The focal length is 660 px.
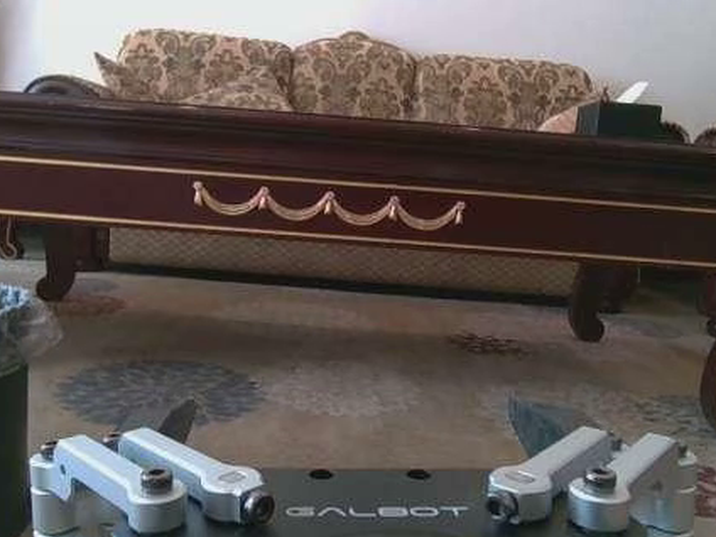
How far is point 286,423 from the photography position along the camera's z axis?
110.4 centimetres

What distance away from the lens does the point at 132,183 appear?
3.552 feet

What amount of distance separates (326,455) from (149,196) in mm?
510

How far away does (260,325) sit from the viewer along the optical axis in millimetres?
1734

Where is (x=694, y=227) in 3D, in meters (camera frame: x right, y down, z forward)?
(0.564, -0.070, 1.137)

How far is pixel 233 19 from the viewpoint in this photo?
3.03m

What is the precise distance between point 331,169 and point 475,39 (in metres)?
2.27

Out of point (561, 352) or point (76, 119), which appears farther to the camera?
point (561, 352)

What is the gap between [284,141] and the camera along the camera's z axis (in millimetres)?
1072

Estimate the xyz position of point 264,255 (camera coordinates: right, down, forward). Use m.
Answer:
(-0.324, -0.045, 2.260)

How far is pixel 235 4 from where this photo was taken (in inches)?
118.89

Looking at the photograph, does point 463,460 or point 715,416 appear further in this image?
point 715,416

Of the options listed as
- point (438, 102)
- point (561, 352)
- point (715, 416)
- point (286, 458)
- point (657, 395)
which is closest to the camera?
point (286, 458)

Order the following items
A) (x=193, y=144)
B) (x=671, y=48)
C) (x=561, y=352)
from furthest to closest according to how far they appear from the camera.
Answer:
(x=671, y=48), (x=561, y=352), (x=193, y=144)

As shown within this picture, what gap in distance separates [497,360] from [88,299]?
3.716ft

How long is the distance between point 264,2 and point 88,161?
222.0 centimetres

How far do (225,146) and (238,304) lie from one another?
93.3cm

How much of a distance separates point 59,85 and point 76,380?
1191 millimetres

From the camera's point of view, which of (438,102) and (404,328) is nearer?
(404,328)

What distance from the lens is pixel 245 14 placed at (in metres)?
3.03

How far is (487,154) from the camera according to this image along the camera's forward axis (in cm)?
108.5

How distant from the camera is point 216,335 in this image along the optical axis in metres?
1.60

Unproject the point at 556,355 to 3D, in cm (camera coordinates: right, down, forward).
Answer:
(49.8, 21.9, 170.0)
